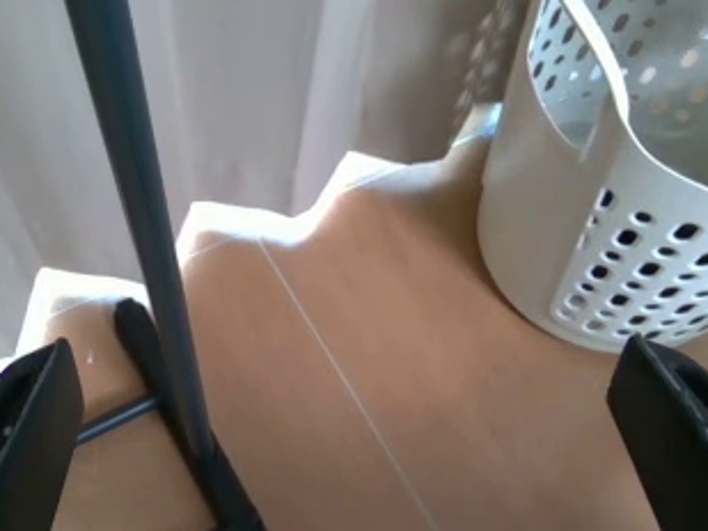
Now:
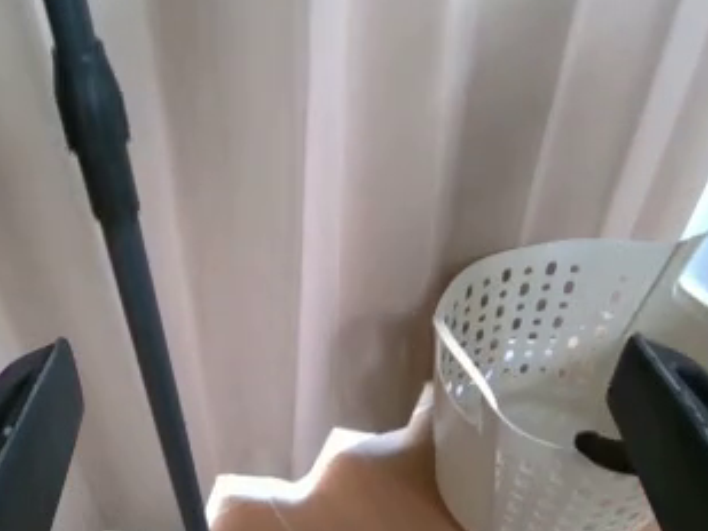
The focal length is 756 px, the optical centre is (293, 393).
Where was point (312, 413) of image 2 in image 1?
[326, 130]
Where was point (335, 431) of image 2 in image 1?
[350, 156]
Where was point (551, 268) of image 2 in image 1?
out of view
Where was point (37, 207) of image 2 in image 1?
out of view
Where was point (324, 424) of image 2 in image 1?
[338, 146]
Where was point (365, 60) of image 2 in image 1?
out of view
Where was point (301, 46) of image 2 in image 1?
out of view
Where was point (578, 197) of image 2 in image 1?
out of view
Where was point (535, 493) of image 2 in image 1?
[633, 256]
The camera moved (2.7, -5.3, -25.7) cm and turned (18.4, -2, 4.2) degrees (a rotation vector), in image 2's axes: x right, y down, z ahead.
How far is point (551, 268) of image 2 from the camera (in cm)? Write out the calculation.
In image 1: out of view, so can't triangulate
Estimated depth ≈ 109.4 cm
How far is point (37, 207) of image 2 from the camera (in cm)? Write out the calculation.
In image 1: out of view, so can't triangulate
Estimated depth ≈ 64.8 cm
